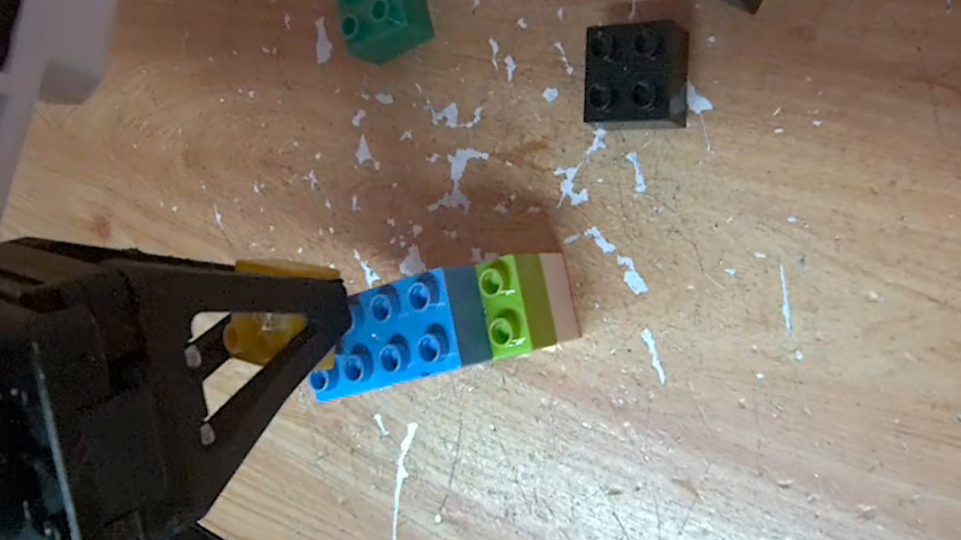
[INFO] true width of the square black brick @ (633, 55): 35 mm
